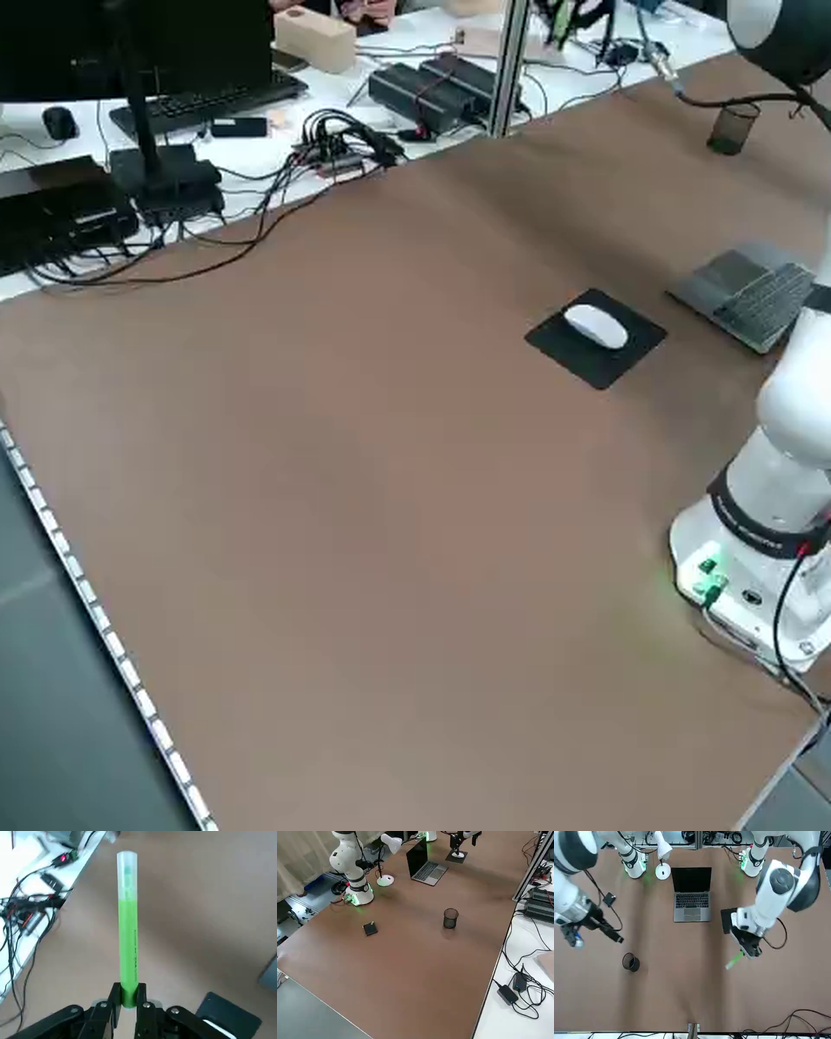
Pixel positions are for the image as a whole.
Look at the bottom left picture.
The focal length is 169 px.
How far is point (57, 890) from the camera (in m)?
0.55
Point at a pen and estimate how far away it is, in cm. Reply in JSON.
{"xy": [128, 922], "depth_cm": 13.3}
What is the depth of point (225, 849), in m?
0.47
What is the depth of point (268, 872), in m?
0.46
